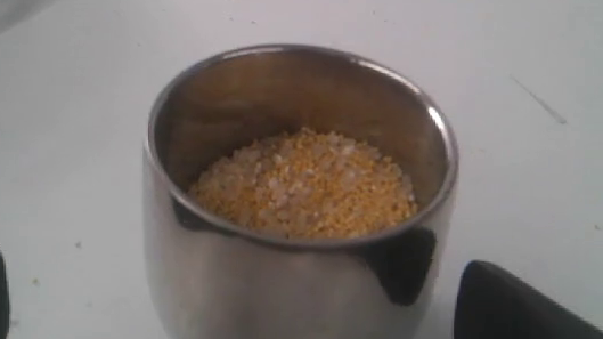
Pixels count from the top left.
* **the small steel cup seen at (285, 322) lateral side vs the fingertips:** Right
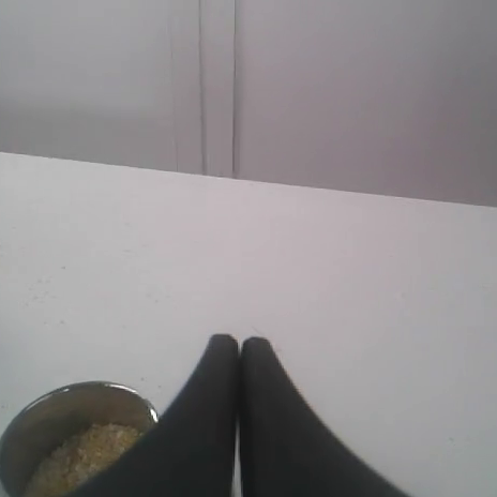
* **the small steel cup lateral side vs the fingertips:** Left
